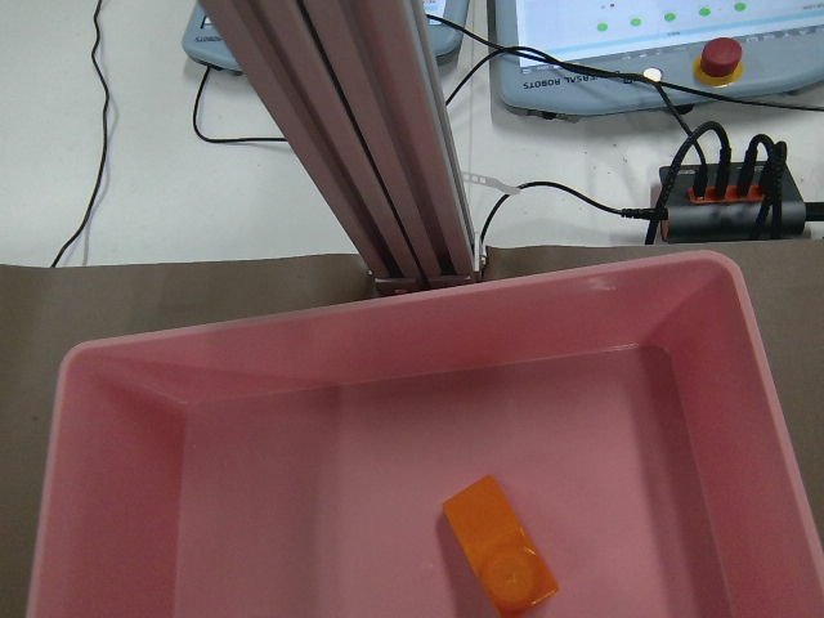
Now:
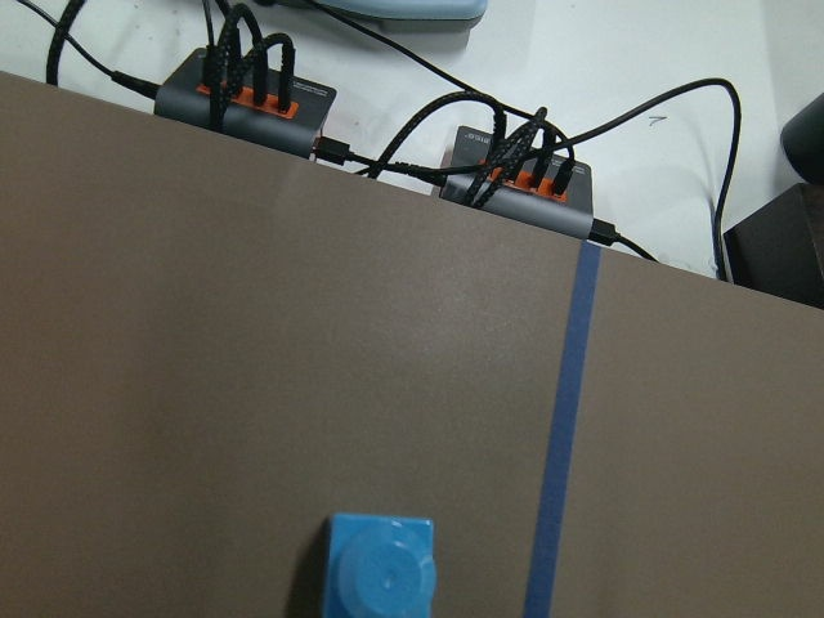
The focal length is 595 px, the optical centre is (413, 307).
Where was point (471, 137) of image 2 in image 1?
out of view
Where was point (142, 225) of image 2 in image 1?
[810, 320]
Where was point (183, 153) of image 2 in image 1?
[804, 260]
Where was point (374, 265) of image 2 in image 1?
out of view
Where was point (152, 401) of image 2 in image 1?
out of view
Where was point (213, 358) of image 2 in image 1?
out of view
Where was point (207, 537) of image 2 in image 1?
out of view
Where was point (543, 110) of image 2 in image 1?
out of view
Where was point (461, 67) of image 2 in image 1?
out of view
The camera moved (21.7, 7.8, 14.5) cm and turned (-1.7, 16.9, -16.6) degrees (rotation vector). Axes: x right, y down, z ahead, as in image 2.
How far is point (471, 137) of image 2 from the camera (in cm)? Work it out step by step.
In image 1: out of view, so can't triangulate
Depth ≈ 39.0 cm
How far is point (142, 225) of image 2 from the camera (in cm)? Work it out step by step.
In image 1: (810, 320)
Lens distortion: small
Corrected for the turn = (810, 320) rotated by (1.7, -16.9, 16.6) degrees = (580, 377)
Shift in x = 580 - 142 = 438 px
Pixels from centre = 580 - 413 = 167 px
Depth = (focal length × move right - pixels from centre × move ahead) / shift = (595 × 21.7 - 167 × 14.5) / 438 = (12911.5 - 2421.5) / 438 = 10490 / 438 = 23.9 cm
